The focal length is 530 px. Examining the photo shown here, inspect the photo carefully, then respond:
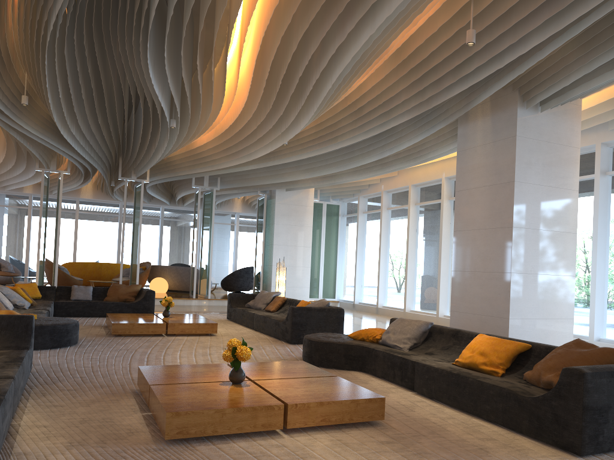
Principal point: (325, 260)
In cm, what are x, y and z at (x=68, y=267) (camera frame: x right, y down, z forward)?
(-846, 22, 1752)

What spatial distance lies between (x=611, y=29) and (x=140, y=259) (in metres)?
19.4

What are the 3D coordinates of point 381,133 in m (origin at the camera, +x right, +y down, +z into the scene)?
(1.08, -2.45, 10.24)

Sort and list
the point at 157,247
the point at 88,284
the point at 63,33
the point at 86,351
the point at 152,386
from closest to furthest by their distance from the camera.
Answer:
the point at 152,386
the point at 86,351
the point at 63,33
the point at 88,284
the point at 157,247

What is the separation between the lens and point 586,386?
3465mm

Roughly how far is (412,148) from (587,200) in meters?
3.48

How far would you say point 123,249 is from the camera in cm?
1437

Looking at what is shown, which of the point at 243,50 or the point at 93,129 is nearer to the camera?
the point at 243,50

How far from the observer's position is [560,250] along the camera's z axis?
25.0ft

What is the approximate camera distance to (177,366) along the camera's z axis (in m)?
4.84

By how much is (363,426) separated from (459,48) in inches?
180

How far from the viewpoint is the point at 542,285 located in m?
7.47

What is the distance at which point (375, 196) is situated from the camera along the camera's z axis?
15793mm

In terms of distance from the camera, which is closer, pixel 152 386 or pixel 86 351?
pixel 152 386

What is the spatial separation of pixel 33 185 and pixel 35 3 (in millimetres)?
13897

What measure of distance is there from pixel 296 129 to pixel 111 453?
6963 mm

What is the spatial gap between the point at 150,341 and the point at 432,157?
6.49 metres

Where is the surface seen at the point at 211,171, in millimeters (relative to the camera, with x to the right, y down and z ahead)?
(-2922, -2296, 13693)

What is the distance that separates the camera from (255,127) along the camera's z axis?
9.92m

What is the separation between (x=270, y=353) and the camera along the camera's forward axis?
7191mm

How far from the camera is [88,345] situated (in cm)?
711

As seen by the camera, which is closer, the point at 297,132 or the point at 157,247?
the point at 297,132

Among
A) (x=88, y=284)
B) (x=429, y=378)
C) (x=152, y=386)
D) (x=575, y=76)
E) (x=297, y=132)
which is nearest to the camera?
(x=152, y=386)
